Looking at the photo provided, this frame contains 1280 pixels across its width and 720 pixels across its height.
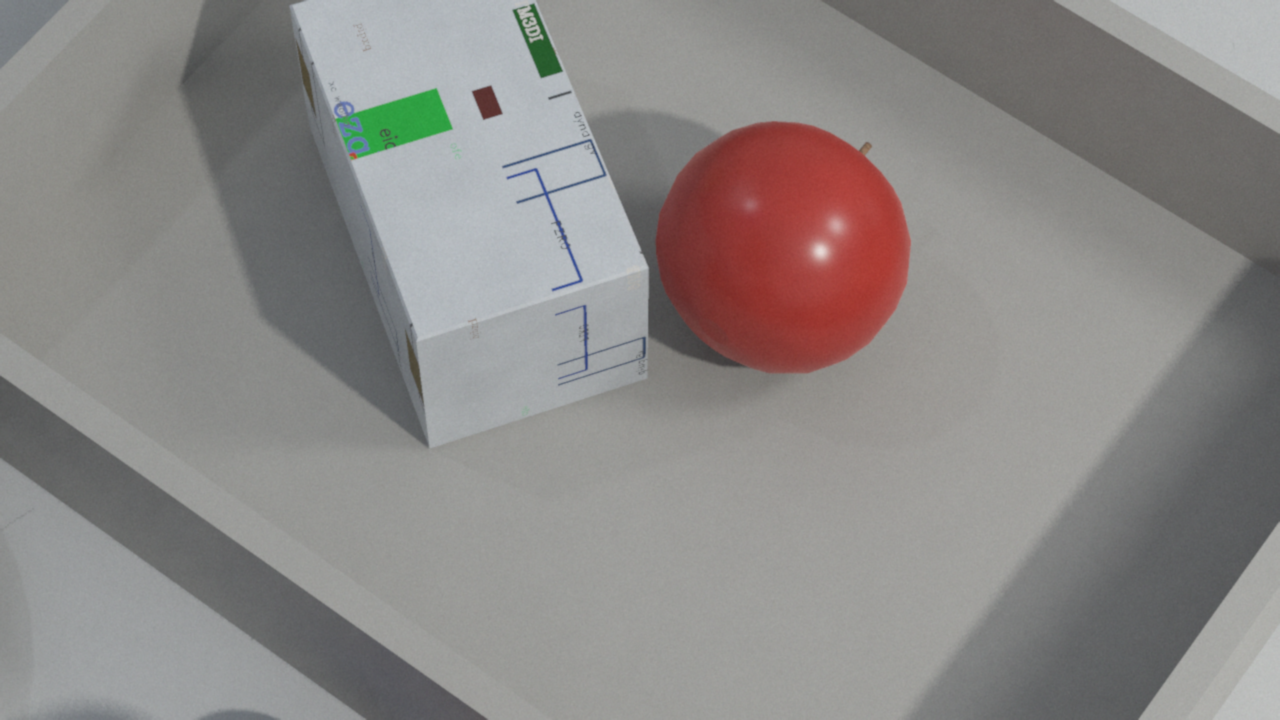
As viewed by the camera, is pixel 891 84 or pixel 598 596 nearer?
pixel 598 596

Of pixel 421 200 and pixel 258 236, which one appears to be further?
pixel 258 236

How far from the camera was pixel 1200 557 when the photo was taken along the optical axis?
969 mm

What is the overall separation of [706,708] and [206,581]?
15.3 centimetres

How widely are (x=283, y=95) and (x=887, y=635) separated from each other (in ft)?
0.889

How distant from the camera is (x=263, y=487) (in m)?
0.979

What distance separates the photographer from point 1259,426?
99.0cm

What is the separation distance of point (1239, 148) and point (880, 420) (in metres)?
0.138

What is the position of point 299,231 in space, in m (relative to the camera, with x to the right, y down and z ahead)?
(-0.109, -0.041, 1.022)

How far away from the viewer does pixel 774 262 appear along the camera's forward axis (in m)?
0.936

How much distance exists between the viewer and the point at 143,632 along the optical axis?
0.960 metres

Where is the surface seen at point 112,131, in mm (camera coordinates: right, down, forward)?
(-170, -74, 1025)

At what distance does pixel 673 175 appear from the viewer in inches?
40.64

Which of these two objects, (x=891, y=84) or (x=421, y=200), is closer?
(x=421, y=200)

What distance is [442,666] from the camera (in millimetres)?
874

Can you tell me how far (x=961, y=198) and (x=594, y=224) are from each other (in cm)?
14.7

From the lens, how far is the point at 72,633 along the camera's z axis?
0.960m
